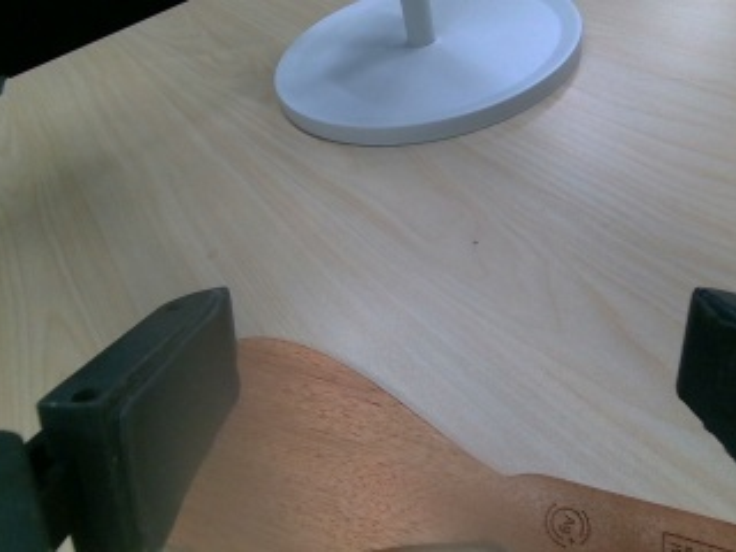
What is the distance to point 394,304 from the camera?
0.208 meters

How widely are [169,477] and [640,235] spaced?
0.195 m

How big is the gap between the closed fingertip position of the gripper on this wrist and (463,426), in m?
0.072

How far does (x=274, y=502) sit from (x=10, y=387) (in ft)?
0.490

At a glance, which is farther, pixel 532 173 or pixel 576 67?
pixel 576 67

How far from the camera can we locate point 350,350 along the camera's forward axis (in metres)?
0.198

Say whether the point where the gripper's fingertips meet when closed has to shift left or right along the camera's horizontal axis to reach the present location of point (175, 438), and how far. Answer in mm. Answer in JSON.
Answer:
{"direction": "left", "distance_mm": 46}

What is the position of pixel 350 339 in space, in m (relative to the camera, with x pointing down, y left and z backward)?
(0.025, 0.006, -0.202)

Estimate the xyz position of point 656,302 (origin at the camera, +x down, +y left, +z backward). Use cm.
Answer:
(1.0, -10.8, -17.7)

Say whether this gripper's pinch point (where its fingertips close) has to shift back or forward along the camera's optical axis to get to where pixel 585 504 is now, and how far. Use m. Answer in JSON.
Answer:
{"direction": "forward", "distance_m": 0.021}

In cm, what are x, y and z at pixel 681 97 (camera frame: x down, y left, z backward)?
(-9.5, -16.7, -25.0)

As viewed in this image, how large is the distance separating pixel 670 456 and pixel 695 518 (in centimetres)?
2.2

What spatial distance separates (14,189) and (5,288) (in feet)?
0.356

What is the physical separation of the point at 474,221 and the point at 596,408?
0.101 metres

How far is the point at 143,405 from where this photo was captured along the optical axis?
66mm

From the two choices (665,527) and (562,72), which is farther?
(562,72)

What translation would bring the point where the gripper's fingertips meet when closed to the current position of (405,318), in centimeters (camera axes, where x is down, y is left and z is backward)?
(1.1, 0.3, -9.1)

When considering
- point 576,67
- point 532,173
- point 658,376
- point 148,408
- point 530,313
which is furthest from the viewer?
point 576,67

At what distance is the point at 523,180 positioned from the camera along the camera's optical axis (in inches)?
9.37

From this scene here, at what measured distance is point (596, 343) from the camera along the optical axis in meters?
0.172

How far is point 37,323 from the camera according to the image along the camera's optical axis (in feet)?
0.851

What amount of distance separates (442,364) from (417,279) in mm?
44

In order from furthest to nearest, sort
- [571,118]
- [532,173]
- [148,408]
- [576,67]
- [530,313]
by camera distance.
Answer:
[576,67], [571,118], [532,173], [530,313], [148,408]

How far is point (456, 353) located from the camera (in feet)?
0.608

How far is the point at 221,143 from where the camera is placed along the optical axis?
0.332 metres

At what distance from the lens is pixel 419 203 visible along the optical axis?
0.806 feet

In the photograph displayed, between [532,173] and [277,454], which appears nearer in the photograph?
[277,454]
